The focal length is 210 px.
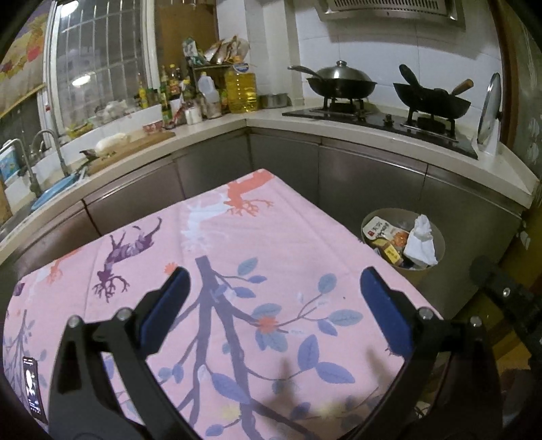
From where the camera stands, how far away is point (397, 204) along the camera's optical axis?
57.1 centimetres

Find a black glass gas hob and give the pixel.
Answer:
(379, 120)

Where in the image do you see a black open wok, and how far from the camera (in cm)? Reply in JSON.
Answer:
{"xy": [434, 100], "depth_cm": 43.5}

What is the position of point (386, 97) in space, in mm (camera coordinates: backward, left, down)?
(-838, -575, -601)

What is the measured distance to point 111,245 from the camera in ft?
1.302

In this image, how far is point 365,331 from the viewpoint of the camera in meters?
0.230

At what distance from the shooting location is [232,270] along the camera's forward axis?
331 mm

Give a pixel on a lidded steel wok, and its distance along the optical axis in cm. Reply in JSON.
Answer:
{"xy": [340, 83], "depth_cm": 64.4}

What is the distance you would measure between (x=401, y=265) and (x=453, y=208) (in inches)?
11.45

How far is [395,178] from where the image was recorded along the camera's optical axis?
0.543m

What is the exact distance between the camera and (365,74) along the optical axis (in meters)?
0.669

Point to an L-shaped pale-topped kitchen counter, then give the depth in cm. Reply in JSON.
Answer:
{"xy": [217, 127], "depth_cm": 77.9}

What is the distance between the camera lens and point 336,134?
611mm

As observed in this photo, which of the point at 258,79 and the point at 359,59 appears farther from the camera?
the point at 258,79

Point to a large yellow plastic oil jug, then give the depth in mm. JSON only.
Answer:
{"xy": [241, 90], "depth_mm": 969}

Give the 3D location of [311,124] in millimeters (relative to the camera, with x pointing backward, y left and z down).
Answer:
(-656, -125, -306)

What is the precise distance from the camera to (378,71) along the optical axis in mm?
785

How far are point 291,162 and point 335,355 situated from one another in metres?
0.716

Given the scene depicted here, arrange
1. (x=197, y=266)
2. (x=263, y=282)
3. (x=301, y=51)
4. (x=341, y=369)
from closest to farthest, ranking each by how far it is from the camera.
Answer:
1. (x=341, y=369)
2. (x=263, y=282)
3. (x=197, y=266)
4. (x=301, y=51)

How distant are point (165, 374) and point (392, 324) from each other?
281 millimetres

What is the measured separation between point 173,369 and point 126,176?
2.064 feet

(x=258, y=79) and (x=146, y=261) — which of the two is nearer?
(x=146, y=261)

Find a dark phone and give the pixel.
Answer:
(34,389)
